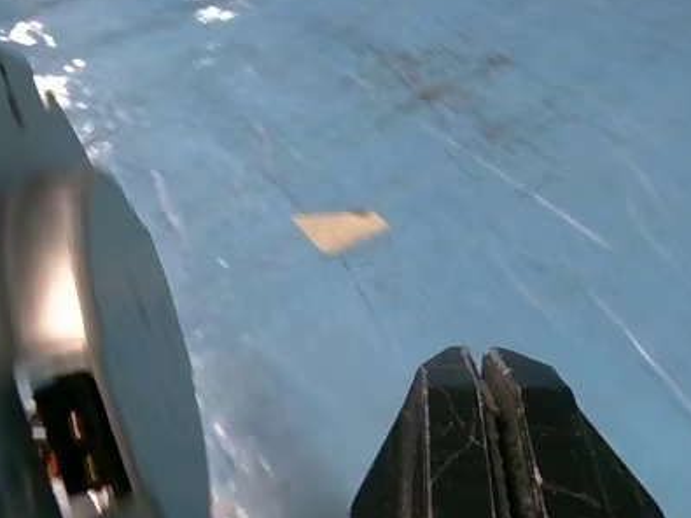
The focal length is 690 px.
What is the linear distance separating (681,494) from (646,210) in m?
0.099

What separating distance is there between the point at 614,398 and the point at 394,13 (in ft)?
0.835

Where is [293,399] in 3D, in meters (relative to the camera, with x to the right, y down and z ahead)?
(-0.014, 0.038, 0.185)

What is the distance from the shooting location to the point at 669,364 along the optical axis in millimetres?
168

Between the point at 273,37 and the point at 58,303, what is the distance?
0.304 meters

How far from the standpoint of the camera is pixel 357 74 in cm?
31.7

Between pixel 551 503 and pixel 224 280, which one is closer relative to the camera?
pixel 551 503

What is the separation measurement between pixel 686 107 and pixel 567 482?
0.224 metres

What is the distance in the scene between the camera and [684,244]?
7.85 inches

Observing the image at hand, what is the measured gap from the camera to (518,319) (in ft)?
0.621

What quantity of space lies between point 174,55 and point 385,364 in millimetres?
254

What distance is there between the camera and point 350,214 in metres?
0.242

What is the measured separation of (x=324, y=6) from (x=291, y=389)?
0.861 feet

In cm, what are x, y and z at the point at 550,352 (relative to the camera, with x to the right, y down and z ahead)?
(5.4, 2.5, 17.9)

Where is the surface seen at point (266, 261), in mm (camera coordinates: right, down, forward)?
(-26, 1, 233)

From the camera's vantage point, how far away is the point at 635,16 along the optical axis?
30.8cm

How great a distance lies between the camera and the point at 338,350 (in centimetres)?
19.4

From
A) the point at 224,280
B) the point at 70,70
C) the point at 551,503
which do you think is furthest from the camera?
the point at 70,70

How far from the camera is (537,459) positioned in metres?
0.068

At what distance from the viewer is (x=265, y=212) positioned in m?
0.255

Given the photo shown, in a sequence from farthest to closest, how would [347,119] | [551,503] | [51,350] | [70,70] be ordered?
[70,70]
[347,119]
[51,350]
[551,503]

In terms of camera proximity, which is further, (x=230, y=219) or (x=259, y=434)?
(x=230, y=219)

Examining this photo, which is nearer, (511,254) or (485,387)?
(485,387)
